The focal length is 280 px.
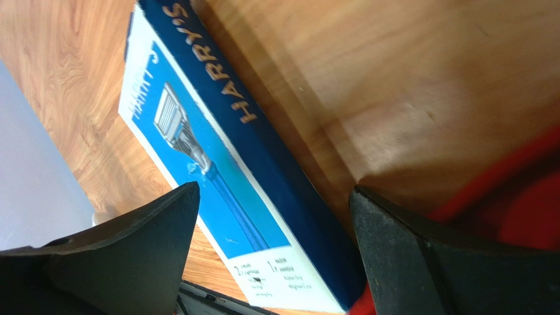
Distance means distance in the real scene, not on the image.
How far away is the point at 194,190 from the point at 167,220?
0.109 feet

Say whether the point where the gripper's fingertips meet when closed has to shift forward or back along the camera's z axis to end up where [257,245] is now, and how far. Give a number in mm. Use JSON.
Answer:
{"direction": "forward", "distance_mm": 29}

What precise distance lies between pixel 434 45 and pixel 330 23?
43 millimetres

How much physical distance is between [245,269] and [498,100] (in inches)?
7.01

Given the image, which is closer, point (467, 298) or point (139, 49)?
point (467, 298)

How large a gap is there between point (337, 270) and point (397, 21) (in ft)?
0.367

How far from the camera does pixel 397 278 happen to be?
0.092 meters

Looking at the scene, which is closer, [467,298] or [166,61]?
[467,298]

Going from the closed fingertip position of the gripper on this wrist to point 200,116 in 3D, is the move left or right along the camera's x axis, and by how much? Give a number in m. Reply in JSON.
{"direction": "left", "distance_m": 0.041}

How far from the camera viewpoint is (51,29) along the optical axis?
1.178ft

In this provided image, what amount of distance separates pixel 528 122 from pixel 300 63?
3.63 inches

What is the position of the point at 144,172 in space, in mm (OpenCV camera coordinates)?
(-169, 20, 359)

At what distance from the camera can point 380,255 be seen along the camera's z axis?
0.353ft

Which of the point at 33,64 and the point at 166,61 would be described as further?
the point at 33,64

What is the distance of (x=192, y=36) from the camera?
0.474ft

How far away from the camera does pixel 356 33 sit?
4.54 inches

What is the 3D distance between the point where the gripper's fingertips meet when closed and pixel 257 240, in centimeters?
4.4

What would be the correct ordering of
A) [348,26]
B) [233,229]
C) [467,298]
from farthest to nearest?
[233,229]
[348,26]
[467,298]

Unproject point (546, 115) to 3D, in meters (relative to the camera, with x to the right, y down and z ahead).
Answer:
(0.085, -0.013, 0.088)

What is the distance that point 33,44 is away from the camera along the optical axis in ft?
1.453

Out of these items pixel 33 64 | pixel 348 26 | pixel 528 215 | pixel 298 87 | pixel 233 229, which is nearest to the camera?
pixel 528 215

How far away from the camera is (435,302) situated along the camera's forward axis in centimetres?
7.1

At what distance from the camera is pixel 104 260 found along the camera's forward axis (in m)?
0.069

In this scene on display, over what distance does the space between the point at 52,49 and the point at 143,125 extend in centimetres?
30.9

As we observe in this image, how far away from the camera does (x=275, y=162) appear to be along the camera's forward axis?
141mm

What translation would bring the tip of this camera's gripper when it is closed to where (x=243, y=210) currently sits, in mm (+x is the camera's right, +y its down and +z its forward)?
(-20, 15, 21)

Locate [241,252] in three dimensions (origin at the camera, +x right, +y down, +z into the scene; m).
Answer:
(-0.024, 0.068, 0.198)
